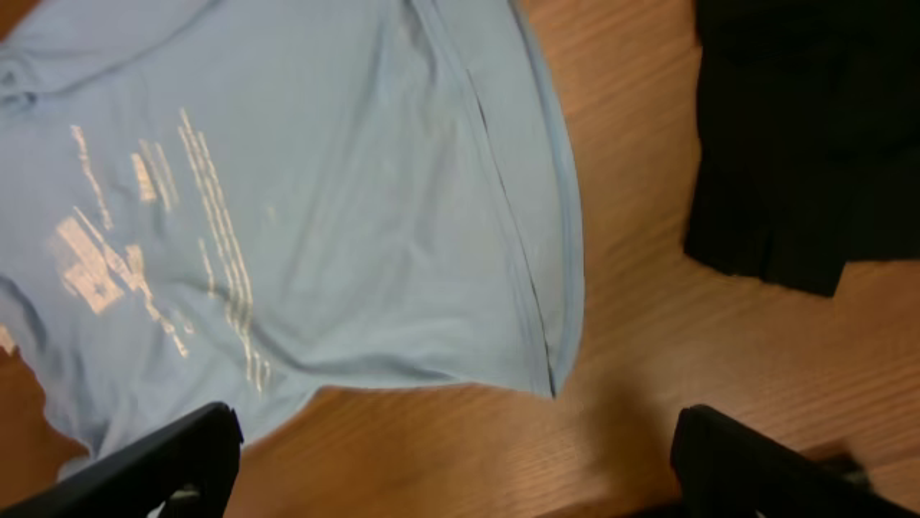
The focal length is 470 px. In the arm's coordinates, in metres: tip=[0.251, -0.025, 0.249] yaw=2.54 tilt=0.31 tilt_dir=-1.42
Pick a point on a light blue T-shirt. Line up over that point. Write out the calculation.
Light blue T-shirt: at (292, 213)
Where the gripper would land: (532, 234)
Offset right in the image ≈ -0.198 m
Offset up in the image ≈ 0.010 m
Image right, in the arm's axes = (cos(yaw), sin(yaw)) = (cos(2.54), sin(2.54)) = (-0.824, 0.566)
Image up, in the arm's axes = (-sin(yaw), cos(yaw)) = (-0.566, -0.824)
Move = offset right * image right + offset up * image up = -0.198 * (-0.824, 0.566) + 0.010 * (-0.566, -0.824) = (0.157, -0.120) m
Target = tip + move = (0.251, -0.025) + (0.157, -0.120) = (0.408, -0.145) m
Distance to move = sqrt(0.157^2 + (-0.120)^2) = 0.198 m
Lined up before the move (within 0.02 m)? 0.198 >= 0.02, so no
